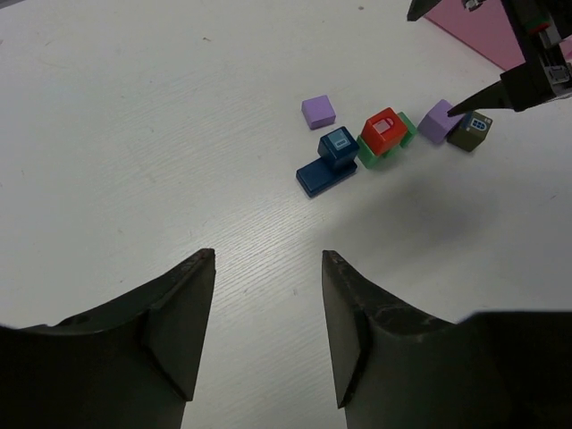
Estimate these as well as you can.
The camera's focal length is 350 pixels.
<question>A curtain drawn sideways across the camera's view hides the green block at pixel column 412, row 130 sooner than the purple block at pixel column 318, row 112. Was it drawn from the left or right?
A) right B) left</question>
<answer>A)</answer>
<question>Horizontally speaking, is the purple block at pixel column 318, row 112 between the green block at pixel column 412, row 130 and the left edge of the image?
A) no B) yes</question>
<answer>B)</answer>
